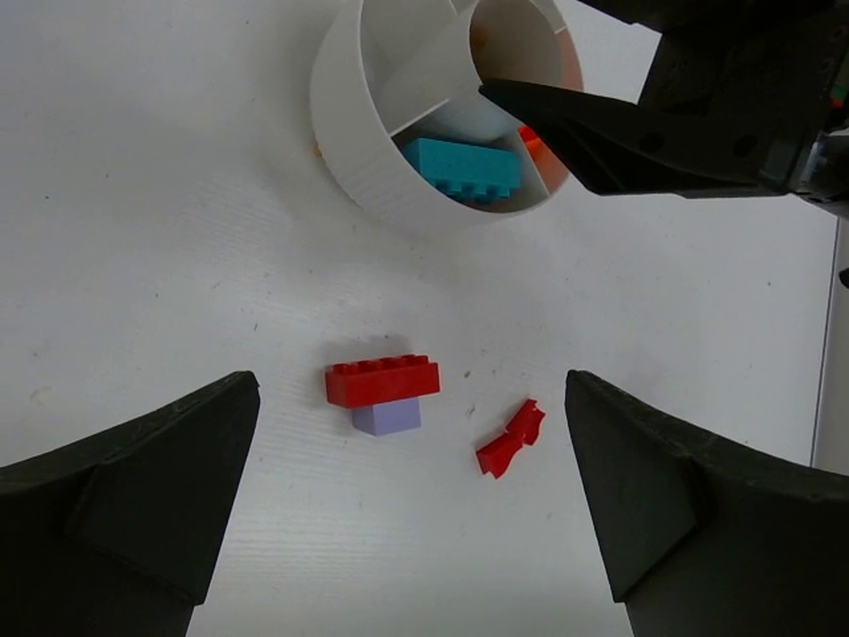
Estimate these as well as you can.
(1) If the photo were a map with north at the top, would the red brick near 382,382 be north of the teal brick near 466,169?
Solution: no
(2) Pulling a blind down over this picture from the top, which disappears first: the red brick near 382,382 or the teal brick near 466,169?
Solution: the teal brick
